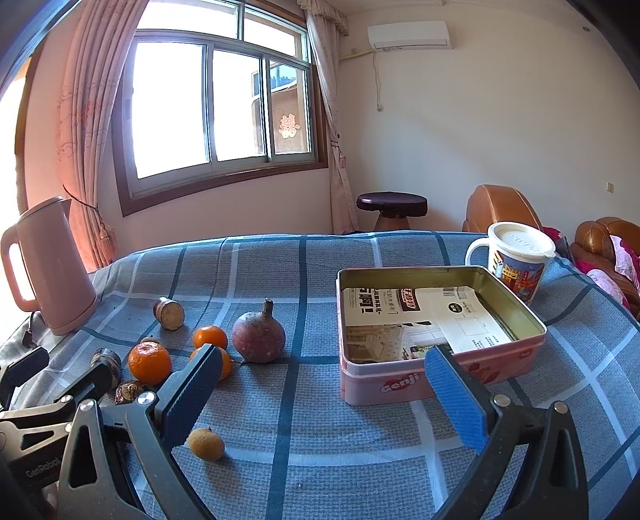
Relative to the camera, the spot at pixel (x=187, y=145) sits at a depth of 112.7 cm.
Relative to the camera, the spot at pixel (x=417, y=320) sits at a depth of 26.5 cm.
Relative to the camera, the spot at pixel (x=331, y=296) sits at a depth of 32.6 cm.
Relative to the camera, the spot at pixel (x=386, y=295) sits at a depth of 30.0 cm.
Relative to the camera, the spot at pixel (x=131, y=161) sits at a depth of 82.0 cm.
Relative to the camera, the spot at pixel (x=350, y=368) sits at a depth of 15.9 cm.
